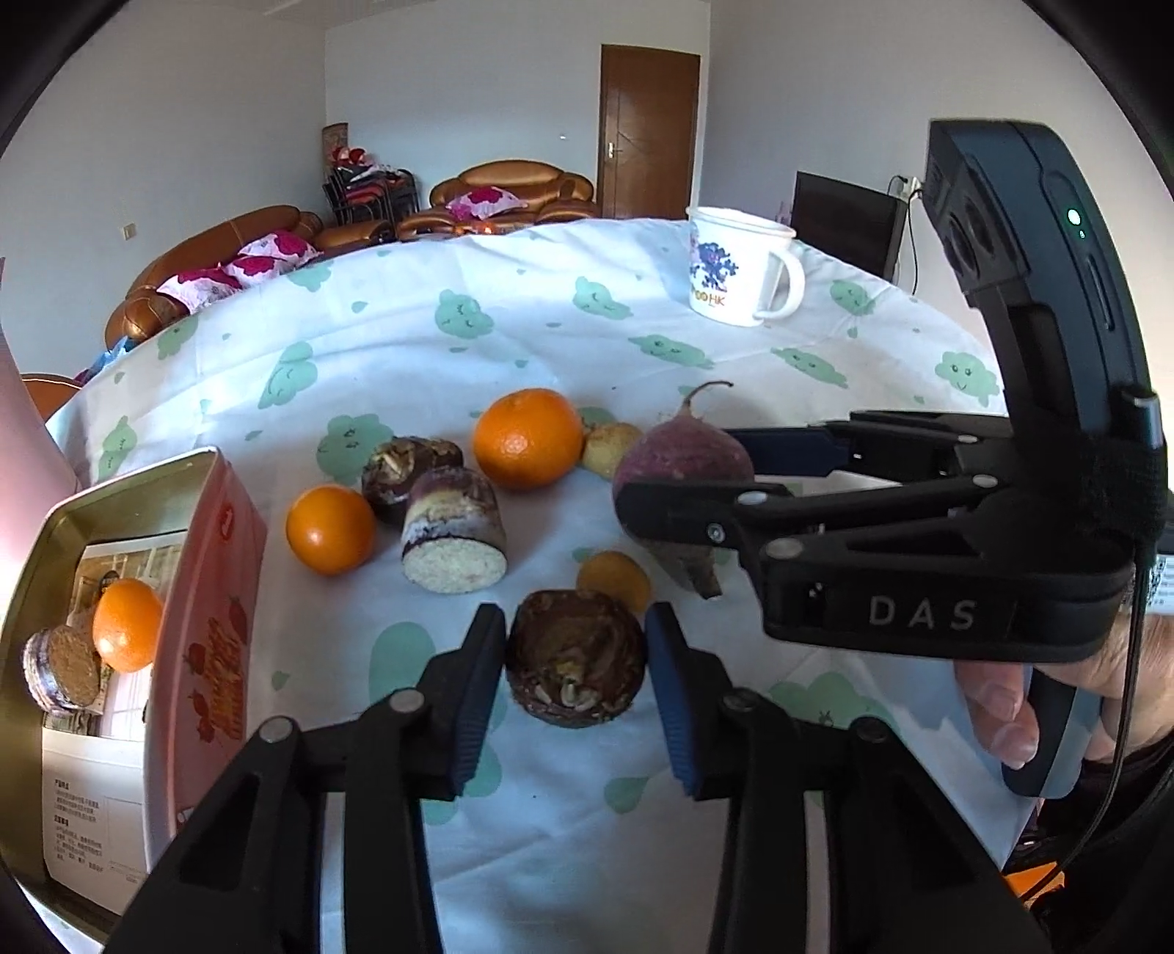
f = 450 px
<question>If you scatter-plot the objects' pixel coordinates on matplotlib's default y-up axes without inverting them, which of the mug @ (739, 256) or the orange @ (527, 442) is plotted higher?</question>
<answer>The orange</answer>
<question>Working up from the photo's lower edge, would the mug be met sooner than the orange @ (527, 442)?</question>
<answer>No</answer>
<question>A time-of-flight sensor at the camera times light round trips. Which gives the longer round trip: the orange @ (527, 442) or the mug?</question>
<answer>The mug</answer>
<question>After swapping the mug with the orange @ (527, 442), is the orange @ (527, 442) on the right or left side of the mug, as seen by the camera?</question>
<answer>Right</answer>
